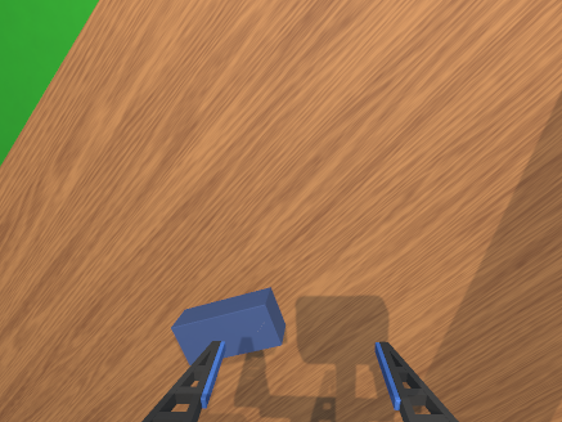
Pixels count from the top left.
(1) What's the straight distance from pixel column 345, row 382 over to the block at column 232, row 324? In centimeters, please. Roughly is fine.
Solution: The estimated distance from the block at column 232, row 324 to pixel column 345, row 382 is 11 cm.
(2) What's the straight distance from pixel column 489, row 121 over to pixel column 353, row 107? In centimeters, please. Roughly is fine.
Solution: The estimated distance from pixel column 353, row 107 to pixel column 489, row 121 is 8 cm.
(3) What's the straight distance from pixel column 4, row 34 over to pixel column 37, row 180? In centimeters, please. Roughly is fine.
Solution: The estimated distance from pixel column 37, row 180 to pixel column 4, row 34 is 117 cm.
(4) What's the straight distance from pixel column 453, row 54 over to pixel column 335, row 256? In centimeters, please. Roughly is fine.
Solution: The estimated distance from pixel column 335, row 256 to pixel column 453, row 54 is 15 cm.
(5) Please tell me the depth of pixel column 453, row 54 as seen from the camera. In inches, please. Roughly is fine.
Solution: The distance between the lens and pixel column 453, row 54 is 7 in.
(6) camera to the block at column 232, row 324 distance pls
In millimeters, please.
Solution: From the lens, the block at column 232, row 324 is about 214 mm away.
